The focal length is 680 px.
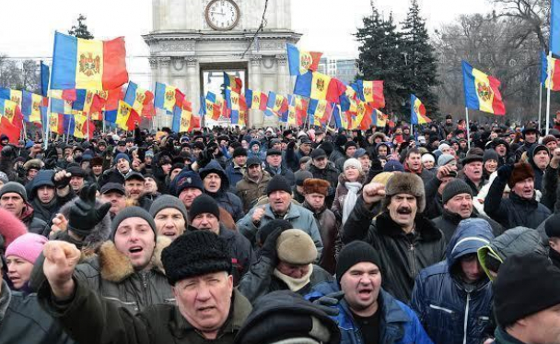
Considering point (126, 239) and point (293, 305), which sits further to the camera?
point (126, 239)

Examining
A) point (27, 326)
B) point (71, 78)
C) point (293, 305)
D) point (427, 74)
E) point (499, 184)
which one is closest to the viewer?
point (293, 305)

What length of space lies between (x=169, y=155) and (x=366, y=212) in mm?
6676

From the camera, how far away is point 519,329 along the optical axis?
280 centimetres

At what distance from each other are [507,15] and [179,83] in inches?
954

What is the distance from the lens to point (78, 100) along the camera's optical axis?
21.0 m

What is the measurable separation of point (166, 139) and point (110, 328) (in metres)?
12.1

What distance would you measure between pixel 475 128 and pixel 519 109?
36.3 meters

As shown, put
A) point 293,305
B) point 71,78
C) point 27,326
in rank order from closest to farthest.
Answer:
point 293,305
point 27,326
point 71,78

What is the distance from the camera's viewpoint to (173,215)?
17.0 feet

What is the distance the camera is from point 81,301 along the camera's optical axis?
2524 mm

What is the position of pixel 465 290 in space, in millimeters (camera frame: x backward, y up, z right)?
(-4013, -691, 1079)

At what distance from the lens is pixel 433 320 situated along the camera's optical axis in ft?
13.5

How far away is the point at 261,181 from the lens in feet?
30.9

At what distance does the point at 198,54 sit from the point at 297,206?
47.2 metres

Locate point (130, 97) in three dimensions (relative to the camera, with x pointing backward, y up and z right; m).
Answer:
(-21.55, 2.37, -4.76)

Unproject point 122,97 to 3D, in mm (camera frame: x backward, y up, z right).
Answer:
(-24381, 2685, -5651)

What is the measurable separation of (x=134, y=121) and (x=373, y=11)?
30543 mm

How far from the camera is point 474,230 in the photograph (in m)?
4.15

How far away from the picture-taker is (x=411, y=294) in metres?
4.76

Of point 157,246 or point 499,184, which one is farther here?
point 499,184

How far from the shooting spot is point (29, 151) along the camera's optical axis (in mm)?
16913

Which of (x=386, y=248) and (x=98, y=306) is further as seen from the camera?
(x=386, y=248)
